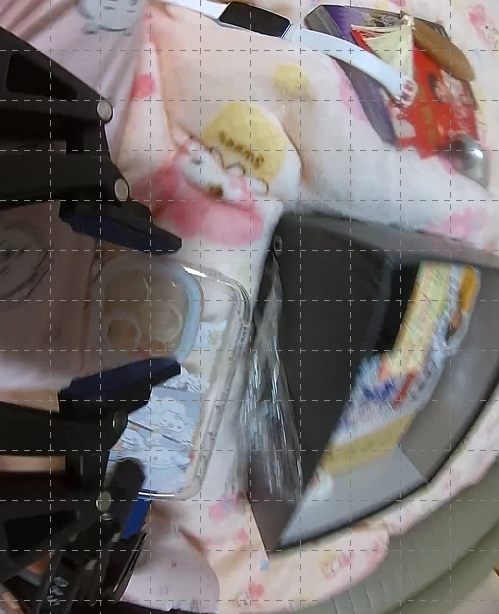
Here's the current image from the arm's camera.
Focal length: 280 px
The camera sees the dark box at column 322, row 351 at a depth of 12 centimetres.
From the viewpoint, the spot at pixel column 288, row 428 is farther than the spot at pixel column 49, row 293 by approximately 3 centimetres.
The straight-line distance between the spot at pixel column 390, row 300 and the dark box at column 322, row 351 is 7 centimetres.
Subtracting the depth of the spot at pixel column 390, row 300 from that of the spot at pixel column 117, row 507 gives -5 centimetres.
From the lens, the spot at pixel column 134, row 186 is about 12 centimetres away.
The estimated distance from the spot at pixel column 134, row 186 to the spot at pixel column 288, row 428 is 15 centimetres.
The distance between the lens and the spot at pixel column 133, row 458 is 14 centimetres.
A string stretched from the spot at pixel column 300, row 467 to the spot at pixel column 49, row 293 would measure 16 centimetres.
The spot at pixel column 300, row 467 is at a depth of 13 centimetres.
